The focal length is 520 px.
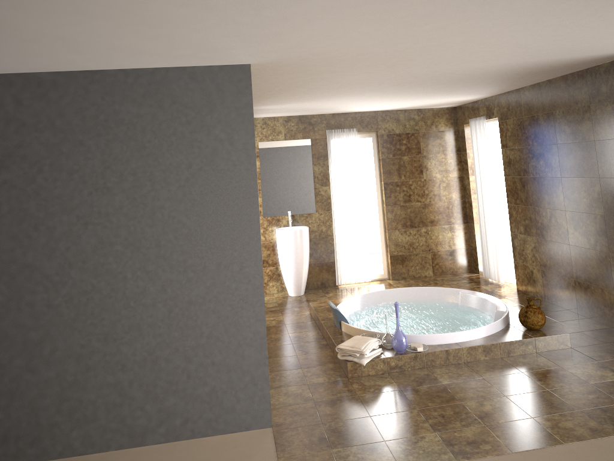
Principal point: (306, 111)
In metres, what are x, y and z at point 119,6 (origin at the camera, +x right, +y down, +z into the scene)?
(-0.85, -0.47, 2.34)

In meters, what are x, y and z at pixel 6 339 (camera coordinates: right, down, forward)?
(-1.93, 1.46, 3.32)

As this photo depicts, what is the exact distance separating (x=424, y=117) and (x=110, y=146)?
213 inches

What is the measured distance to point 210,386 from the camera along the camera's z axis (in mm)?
3473

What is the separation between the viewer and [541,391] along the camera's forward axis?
3.74 metres

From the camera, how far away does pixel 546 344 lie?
450cm

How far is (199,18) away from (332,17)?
69 cm

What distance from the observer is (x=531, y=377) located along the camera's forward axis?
13.1 feet

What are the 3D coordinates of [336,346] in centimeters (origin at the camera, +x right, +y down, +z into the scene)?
(27, 210, 463)

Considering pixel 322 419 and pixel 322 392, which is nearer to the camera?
pixel 322 419

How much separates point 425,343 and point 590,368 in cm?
128

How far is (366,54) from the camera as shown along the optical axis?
372 centimetres

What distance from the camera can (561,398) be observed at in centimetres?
362

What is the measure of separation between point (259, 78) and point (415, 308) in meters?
3.24

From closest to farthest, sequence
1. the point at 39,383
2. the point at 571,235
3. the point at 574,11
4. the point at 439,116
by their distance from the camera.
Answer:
the point at 574,11
the point at 39,383
the point at 571,235
the point at 439,116

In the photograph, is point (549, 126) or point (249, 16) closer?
point (249, 16)

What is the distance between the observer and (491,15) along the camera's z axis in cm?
293

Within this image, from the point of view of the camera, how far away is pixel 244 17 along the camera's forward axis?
263 cm

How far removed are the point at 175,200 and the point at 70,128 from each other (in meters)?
0.86

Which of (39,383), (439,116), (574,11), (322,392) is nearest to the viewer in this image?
(574,11)

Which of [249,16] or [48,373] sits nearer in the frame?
[249,16]

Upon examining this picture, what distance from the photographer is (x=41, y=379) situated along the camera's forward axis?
3.33m

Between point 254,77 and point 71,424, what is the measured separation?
272 cm
